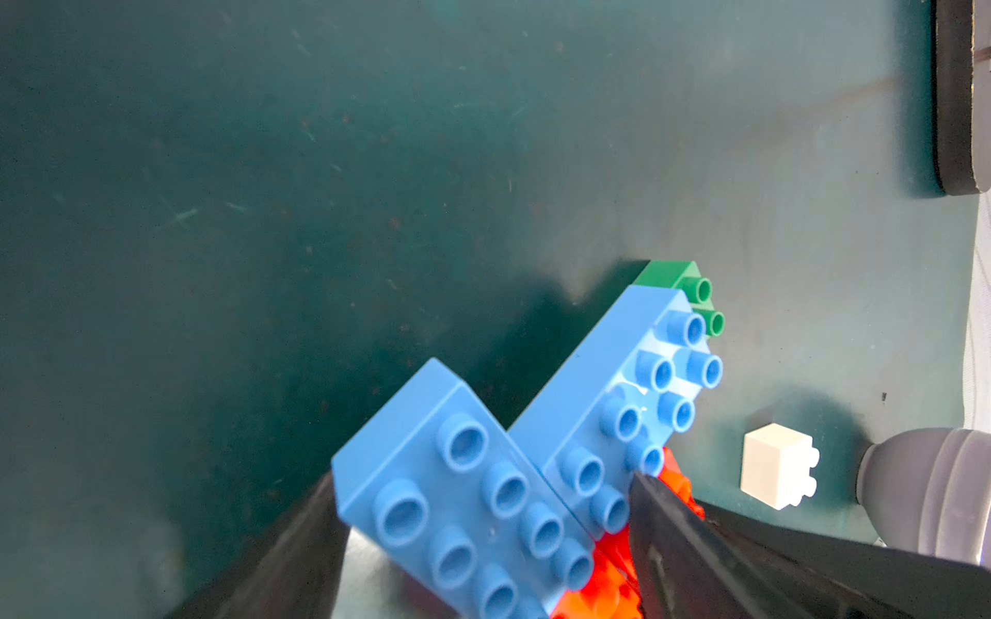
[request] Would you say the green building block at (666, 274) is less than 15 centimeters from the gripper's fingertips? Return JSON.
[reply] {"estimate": true}
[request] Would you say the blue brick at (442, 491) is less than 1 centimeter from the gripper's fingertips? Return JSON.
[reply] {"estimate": false}
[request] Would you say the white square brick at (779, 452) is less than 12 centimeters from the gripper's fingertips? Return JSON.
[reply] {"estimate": false}
